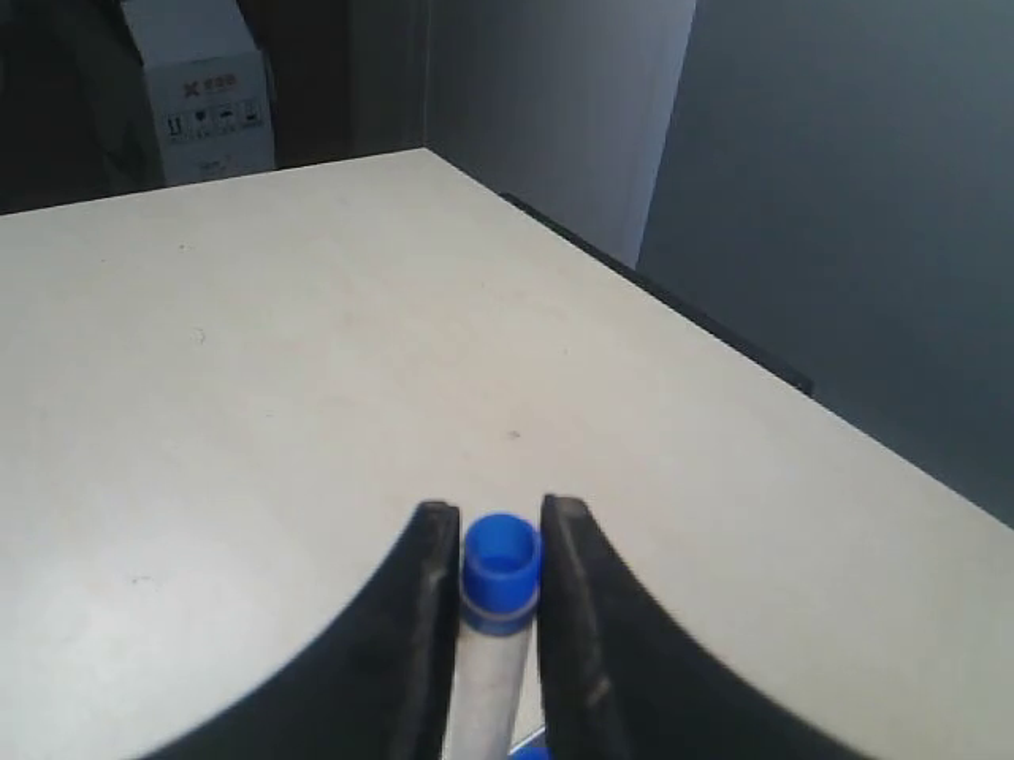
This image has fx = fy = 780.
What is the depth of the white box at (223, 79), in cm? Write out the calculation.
Actual span ~ 19.2 cm
Edges: (149, 97), (265, 70)
Span in pixels = sqrt((265 - 149)**2 + (97 - 70)**2) = 119 px
Depth = focal length * actual span / span in pixels = 780 * 19.2 / 119 = 125.8 cm
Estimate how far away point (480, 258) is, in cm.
62.8
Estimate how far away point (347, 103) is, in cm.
163.8
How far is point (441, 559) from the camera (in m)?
0.10
